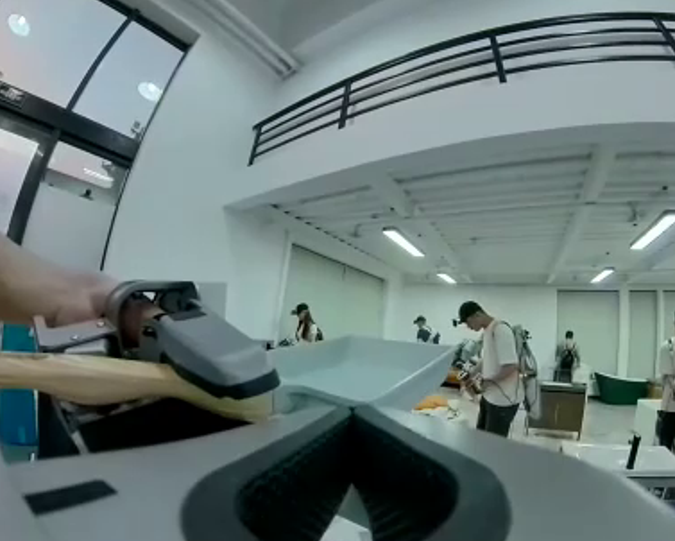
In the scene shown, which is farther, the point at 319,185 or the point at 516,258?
the point at 516,258

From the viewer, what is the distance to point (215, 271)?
319.7cm

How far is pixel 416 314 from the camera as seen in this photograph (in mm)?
5652

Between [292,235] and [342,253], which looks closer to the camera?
[292,235]

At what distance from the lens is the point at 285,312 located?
159.78 inches

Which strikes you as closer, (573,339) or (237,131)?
(237,131)

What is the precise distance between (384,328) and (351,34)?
5.497m

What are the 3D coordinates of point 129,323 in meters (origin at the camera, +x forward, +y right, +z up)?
(0.146, -0.130, -0.032)

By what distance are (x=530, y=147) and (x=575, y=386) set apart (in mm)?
3202

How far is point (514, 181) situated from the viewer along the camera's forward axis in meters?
2.263

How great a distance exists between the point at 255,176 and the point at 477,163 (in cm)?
235.0

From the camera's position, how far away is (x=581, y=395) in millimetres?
2548

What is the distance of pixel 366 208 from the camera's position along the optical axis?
3481mm

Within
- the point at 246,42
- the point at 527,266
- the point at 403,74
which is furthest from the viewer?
the point at 527,266

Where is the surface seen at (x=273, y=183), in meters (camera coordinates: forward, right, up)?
(2.722, -0.674, 0.904)

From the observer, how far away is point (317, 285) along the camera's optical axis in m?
4.601

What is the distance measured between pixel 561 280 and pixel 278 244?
512.4 centimetres

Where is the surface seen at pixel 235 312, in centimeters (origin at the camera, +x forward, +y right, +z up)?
(339.5, -133.1, -54.3)

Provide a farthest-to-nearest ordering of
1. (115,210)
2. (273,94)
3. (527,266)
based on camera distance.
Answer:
(527,266), (273,94), (115,210)

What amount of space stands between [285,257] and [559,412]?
443.5 centimetres

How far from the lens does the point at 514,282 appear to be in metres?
4.743

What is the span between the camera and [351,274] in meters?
5.285

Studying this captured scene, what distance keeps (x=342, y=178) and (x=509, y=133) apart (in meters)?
1.363
